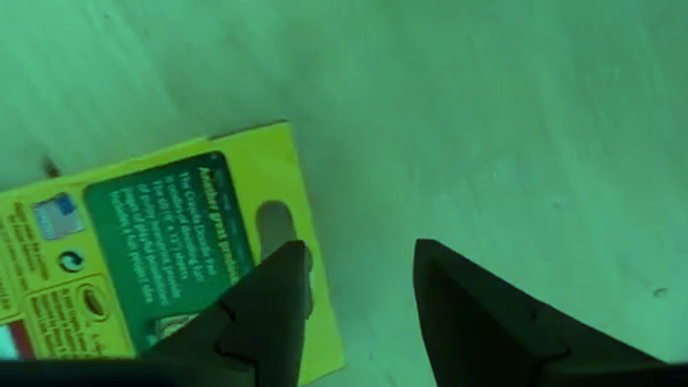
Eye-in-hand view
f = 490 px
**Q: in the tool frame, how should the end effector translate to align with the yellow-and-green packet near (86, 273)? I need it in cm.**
left: 6.6, then down: 0.8

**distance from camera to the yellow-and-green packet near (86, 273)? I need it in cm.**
11.8

